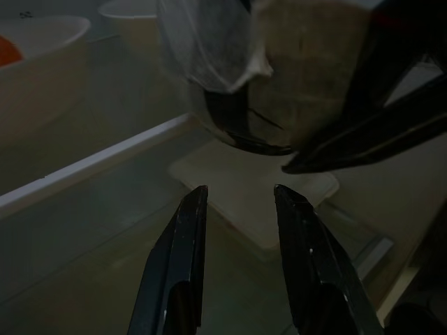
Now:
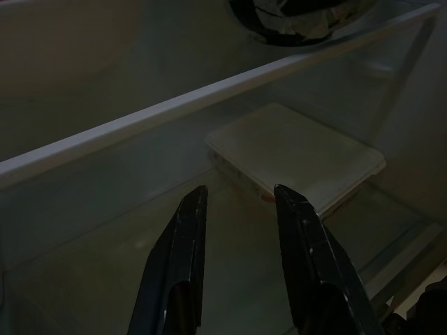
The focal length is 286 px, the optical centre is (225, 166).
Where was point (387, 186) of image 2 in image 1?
[344, 206]
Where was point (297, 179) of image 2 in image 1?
[258, 206]
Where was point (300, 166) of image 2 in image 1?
[260, 192]
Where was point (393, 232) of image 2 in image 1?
[351, 250]
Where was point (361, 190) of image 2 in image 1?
[320, 211]
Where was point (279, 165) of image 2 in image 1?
[241, 192]
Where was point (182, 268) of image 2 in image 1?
on the gripper
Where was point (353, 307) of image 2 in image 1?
on the gripper
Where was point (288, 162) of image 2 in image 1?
[249, 189]
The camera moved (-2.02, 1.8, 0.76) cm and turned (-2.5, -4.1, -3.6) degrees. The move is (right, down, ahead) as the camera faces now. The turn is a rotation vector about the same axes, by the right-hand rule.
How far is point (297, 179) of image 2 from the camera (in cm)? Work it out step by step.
Same point in image 1: (258, 206)
Lens distortion: small
Corrected for the turn = (258, 206) rotated by (2.5, 4.1, 3.6) degrees = (276, 196)
Shift in x = 276 - 297 = -21 px
Pixels from centre = 276 - 225 = 51 px
Depth = (focal length × move right - pixels from centre × move ahead) / shift = (286 × (-2.02) - 51 × 0.76) / (-21) = (-577.72 - 38.76) / (-21) = -616.48 / (-21) = 29.4 cm
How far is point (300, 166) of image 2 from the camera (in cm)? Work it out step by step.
Same point in image 1: (260, 192)
Lens distortion: small
Corrected for the turn = (260, 192) rotated by (2.5, 4.1, 3.6) degrees = (280, 182)
Shift in x = 280 - 300 = -20 px
Pixels from centre = 280 - 225 = 55 px
Depth = (focal length × move right - pixels from centre × move ahead) / shift = (286 × (-2.02) - 55 × 0.76) / (-20) = (-577.72 - 41.8) / (-20) = -619.52 / (-20) = 31.0 cm
